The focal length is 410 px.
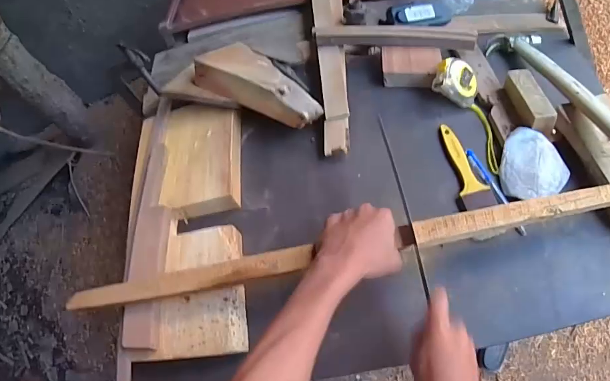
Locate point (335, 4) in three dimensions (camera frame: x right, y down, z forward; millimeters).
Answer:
(45, -345, 701)

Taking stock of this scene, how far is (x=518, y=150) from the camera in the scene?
50.6 centimetres

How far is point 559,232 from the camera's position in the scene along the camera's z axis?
0.458m

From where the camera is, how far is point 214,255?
0.491 m

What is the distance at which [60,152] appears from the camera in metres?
1.560

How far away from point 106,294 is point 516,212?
0.487 metres

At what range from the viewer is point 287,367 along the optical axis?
10.68 inches

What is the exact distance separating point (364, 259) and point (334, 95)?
0.299 metres

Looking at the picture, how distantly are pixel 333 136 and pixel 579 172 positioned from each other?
34.9cm

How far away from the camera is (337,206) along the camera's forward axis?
0.520 meters

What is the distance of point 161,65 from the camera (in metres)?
0.757

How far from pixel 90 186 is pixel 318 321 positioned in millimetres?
1458

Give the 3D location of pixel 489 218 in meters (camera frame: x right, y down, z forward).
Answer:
(0.198, 0.025, 0.412)

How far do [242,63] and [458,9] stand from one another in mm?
412

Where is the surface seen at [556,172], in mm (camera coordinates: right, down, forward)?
(337, -39, 485)

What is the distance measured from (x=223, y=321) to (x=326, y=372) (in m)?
0.131

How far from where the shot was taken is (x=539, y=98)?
1.623 feet

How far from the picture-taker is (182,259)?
0.496 metres
